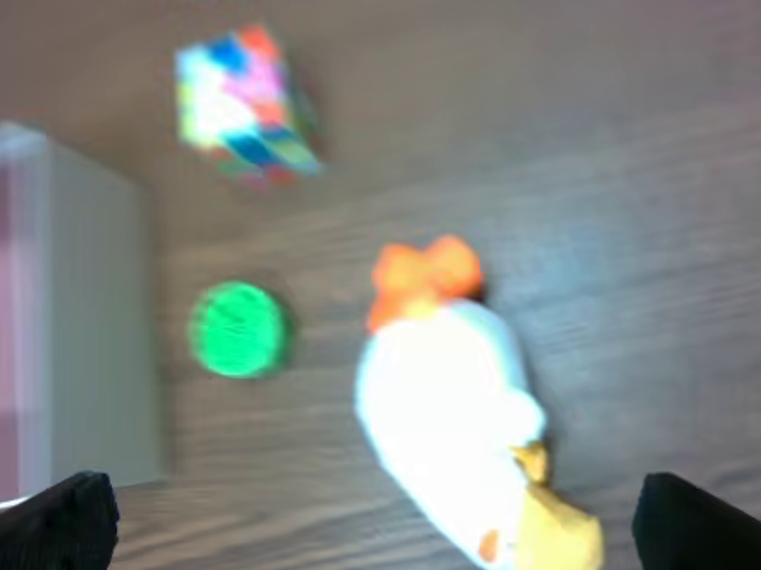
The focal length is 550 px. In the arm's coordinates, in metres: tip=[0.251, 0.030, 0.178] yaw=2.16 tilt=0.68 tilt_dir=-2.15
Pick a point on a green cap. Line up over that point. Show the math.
Green cap: at (238, 331)
Going straight down, the gripper lands at: (466, 452)
Gap right in the picture: about -0.128 m
Gap up in the picture: about 0.058 m
Picture right, in the arm's axes = (cos(yaw), sin(yaw)) = (cos(2.16), sin(2.16)) = (-0.556, 0.831)
Picture up, in the arm's axes = (-sin(yaw), cos(yaw)) = (-0.831, -0.556)
Move = gap right * picture right + gap up * picture up = -0.128 * (-0.556, 0.831) + 0.058 * (-0.831, -0.556) = (0.023, -0.139) m
Goal = tip + move = (0.251, 0.030) + (0.023, -0.139) = (0.274, -0.109) m
Length of the move = sqrt(0.023^2 + (-0.139)^2) = 0.141 m
Already lined up (within 0.02 m)? 0.141 >= 0.02, so no
